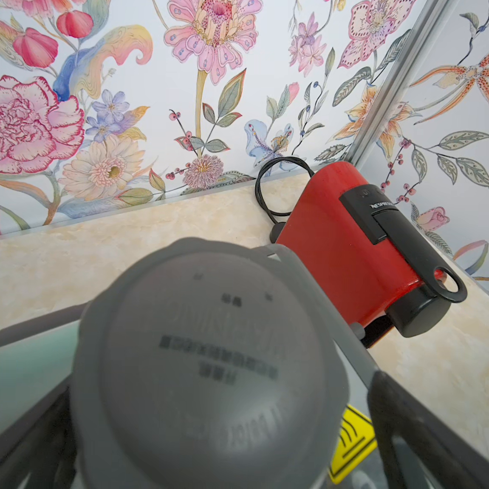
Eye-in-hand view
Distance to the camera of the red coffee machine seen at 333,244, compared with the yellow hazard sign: farther.
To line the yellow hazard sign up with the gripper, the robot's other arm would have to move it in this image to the left.
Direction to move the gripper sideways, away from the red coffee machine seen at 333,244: left.
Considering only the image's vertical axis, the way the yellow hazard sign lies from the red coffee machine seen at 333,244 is down.
